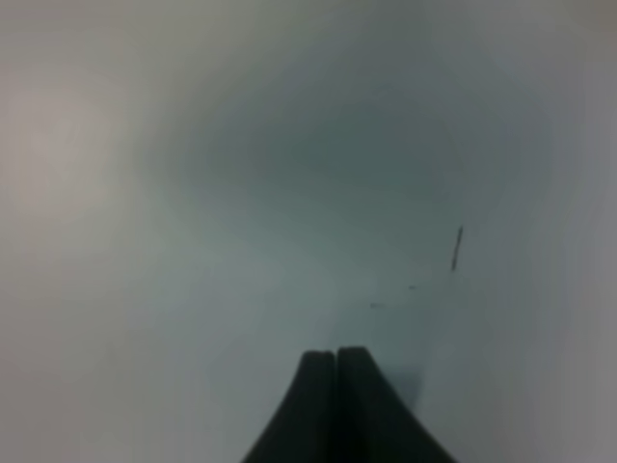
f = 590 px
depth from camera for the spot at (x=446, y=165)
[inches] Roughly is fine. 10 inches
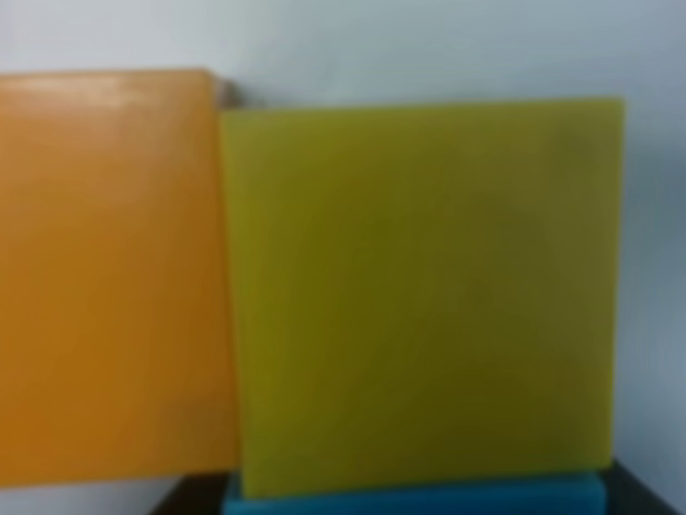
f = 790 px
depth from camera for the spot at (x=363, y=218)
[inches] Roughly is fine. 3 inches
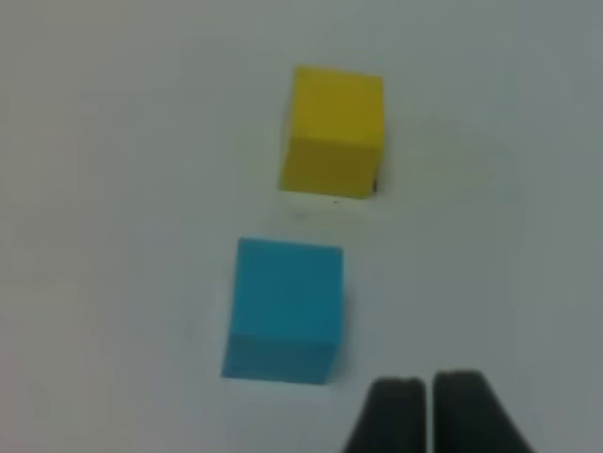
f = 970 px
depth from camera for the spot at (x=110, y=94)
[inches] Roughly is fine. 18 inches
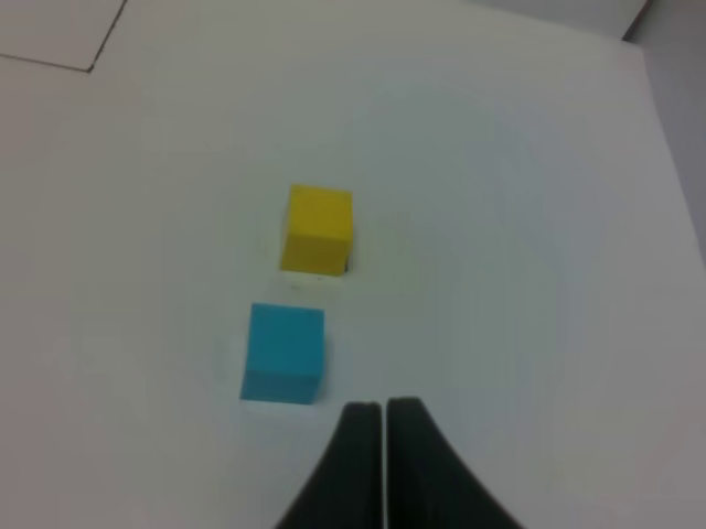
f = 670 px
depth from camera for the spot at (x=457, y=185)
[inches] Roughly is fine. 20 inches
